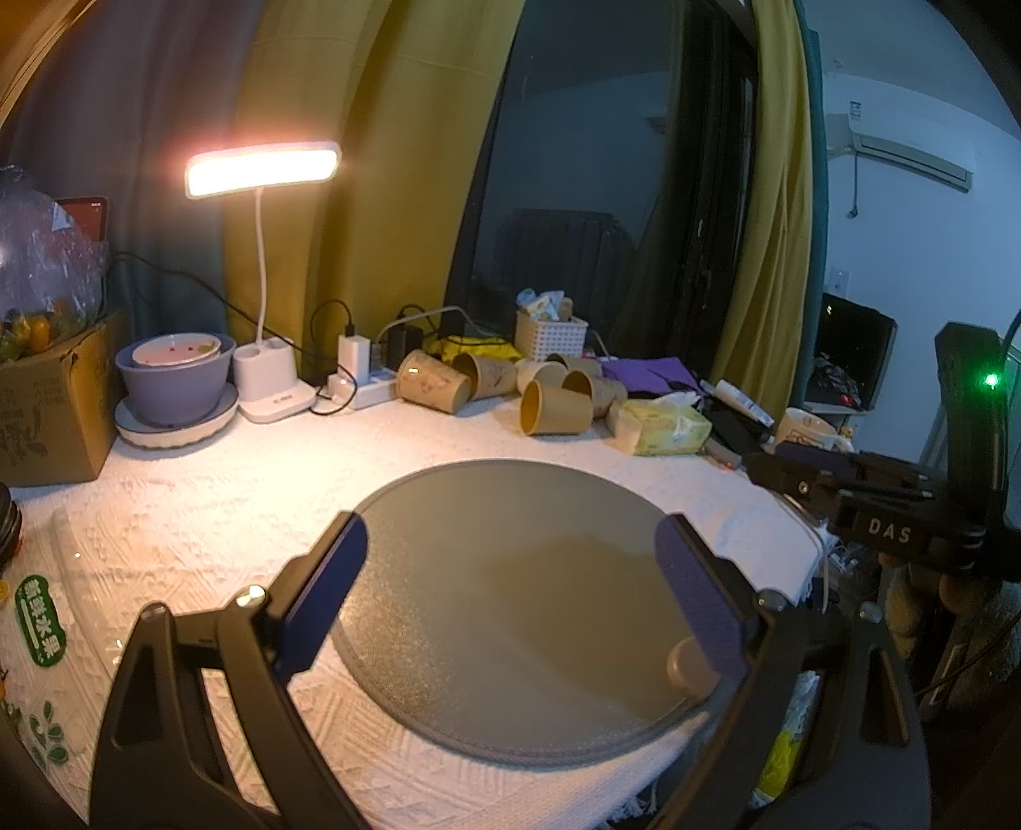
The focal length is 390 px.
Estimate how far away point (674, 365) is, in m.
0.738
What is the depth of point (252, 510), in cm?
27.6
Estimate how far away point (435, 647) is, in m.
0.205
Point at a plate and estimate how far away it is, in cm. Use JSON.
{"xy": [171, 433], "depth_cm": 29.8}
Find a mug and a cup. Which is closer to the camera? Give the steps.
Mug: at (799, 428), depth ≈ 45.5 cm
Cup: at (427, 382), depth ≈ 50.2 cm
Depths: 45.5 < 50.2
Closer to the camera: mug
